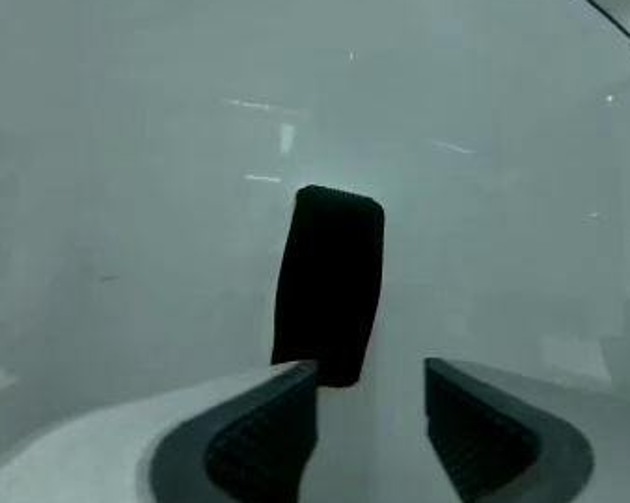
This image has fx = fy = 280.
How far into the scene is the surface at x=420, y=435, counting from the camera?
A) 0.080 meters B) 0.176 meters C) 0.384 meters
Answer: B
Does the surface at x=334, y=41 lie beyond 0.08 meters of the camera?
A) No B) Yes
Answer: B
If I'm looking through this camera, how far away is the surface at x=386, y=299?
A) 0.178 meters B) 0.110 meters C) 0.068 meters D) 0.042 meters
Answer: A
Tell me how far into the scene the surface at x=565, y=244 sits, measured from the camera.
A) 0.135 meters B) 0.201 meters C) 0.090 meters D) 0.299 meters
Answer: B
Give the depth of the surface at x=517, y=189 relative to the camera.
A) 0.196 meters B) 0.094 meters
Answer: A
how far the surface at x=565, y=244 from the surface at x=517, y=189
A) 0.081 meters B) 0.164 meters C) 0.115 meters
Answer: A
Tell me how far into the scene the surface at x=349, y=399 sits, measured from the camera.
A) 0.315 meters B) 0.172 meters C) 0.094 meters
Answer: B
